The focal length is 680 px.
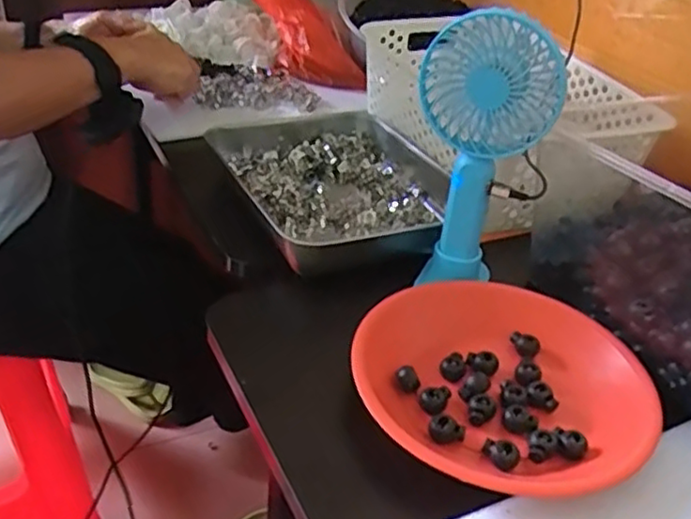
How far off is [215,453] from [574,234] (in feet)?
3.083

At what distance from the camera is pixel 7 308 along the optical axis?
2.723ft

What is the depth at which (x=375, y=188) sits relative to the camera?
692 millimetres

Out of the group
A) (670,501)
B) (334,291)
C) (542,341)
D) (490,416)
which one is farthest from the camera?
(334,291)

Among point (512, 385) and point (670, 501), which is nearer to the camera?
point (670, 501)

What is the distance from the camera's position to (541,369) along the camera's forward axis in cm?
47.5

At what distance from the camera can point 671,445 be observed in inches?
16.82

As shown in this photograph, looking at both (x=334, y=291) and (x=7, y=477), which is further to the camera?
(x=7, y=477)

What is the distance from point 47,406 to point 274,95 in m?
0.562

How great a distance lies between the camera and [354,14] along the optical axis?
0.964 m

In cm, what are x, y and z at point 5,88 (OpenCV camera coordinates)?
(-30.1, -15.1, 59.8)

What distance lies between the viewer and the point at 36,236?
81.7 cm

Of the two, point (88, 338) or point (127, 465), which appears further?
point (127, 465)

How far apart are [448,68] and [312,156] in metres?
0.268

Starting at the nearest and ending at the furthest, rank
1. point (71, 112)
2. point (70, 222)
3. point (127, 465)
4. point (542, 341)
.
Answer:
1. point (542, 341)
2. point (71, 112)
3. point (70, 222)
4. point (127, 465)

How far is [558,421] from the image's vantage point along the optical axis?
443 mm

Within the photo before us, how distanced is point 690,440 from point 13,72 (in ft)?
2.004

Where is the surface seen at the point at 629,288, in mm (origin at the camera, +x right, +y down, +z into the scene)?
(208, 21, 497)

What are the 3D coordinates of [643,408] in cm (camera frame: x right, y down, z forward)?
(18.7, 9.3, 42.5)

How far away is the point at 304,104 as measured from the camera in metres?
0.854

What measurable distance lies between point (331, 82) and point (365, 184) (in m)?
0.301

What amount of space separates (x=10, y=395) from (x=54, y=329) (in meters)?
0.145

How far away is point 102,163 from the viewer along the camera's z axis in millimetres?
1124
